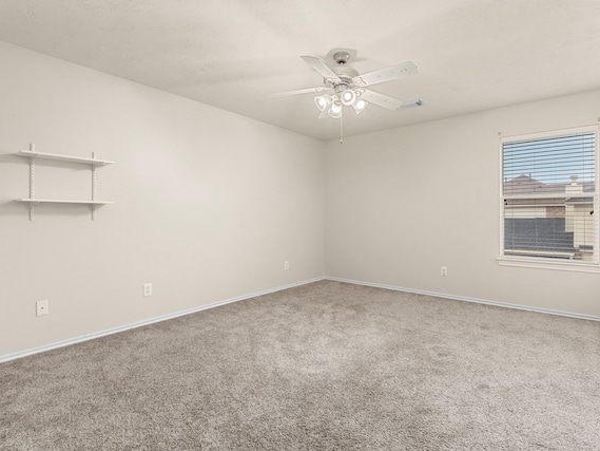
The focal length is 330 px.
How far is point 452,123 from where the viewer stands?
168 inches

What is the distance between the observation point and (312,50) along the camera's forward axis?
8.53ft

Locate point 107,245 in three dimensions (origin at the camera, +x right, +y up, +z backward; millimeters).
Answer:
(-1808, -188, -3143)

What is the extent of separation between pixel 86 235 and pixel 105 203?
1.07 ft

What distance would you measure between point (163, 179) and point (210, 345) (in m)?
1.85

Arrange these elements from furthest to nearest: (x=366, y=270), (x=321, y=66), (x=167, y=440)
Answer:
(x=366, y=270) → (x=321, y=66) → (x=167, y=440)

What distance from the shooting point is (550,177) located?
362cm

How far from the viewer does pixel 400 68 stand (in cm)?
212

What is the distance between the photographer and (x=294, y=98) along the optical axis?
3669mm

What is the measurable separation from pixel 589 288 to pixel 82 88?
17.7ft

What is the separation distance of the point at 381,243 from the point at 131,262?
339 cm

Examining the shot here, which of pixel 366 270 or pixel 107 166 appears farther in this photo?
pixel 366 270

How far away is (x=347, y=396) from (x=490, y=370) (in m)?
1.12

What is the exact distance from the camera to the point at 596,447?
1486 millimetres

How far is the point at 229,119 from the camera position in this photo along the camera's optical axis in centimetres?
420

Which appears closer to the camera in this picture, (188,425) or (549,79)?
(188,425)

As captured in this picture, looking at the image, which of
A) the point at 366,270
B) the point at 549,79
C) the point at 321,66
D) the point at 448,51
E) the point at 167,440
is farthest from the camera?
the point at 366,270

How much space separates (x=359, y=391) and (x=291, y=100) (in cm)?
303

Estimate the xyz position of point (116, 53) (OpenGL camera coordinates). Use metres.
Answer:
(-1.51, 1.42, -2.75)

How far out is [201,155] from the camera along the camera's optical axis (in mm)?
3923

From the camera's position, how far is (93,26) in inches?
93.7

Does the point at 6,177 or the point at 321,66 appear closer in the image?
the point at 321,66

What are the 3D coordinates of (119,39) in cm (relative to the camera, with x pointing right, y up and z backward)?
(-137, 141, -254)
